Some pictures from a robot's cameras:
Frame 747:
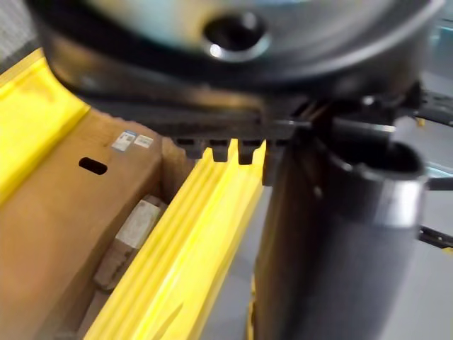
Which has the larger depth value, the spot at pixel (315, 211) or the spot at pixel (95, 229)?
the spot at pixel (95, 229)
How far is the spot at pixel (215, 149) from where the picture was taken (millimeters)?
162 millimeters
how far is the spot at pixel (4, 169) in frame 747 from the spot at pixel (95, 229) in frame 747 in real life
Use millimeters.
252 millimeters
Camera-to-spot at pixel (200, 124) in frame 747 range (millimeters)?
65 millimeters
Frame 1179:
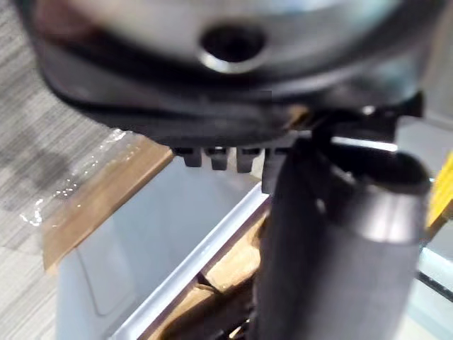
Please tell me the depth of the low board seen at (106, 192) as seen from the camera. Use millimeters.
577 millimeters
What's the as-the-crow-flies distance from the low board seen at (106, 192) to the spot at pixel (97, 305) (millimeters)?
286 millimeters
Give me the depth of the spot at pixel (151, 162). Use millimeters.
562 millimeters
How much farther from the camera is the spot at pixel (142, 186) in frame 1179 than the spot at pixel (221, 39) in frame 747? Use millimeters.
492 millimeters
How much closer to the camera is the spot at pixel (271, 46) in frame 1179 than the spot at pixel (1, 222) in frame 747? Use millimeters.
408 millimeters
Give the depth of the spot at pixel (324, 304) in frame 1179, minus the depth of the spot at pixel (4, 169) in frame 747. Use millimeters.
-406 millimeters
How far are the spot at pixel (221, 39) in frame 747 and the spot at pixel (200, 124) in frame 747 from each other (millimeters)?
24 millimeters
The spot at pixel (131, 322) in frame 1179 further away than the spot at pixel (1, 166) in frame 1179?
no
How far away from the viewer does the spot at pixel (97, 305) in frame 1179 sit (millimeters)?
402 millimeters
